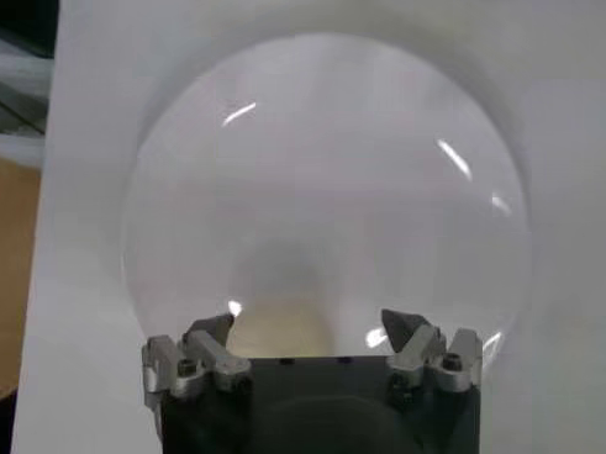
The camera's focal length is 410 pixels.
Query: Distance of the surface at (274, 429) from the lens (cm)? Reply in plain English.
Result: From the lens, the surface at (274, 429) is about 12 cm away.
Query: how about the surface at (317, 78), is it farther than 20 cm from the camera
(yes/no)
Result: Yes.
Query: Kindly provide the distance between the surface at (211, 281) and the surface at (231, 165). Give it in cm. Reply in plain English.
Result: As the crow flies, the surface at (211, 281) to the surface at (231, 165) is 10 cm.
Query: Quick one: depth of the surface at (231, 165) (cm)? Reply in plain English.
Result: In this image, the depth of the surface at (231, 165) is roughly 33 cm.
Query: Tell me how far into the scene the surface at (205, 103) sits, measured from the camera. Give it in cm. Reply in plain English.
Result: Looking through the camera, the surface at (205, 103) is about 32 cm away.
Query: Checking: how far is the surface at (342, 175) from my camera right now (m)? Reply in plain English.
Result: The surface at (342, 175) is at a depth of 0.34 m.
